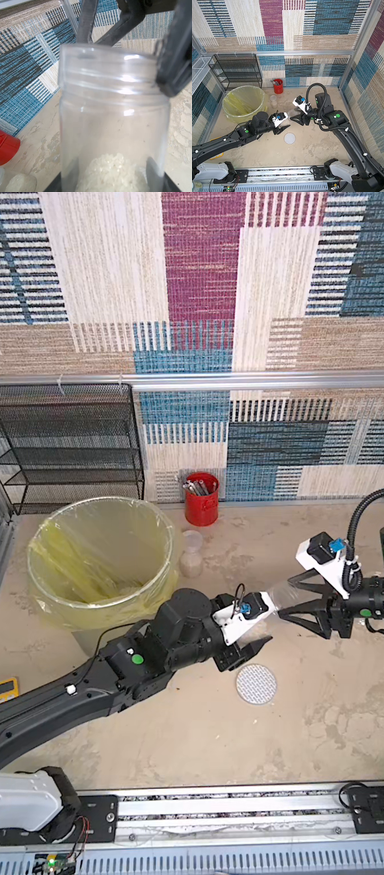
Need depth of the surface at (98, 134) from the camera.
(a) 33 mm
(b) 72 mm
(b)
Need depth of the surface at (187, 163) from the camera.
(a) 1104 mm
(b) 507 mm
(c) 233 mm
(c)
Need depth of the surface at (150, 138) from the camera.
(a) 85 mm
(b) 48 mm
(a)
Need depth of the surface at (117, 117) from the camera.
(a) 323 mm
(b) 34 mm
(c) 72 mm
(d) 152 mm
(c)
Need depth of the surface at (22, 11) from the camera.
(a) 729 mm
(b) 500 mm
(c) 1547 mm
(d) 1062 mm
(b)
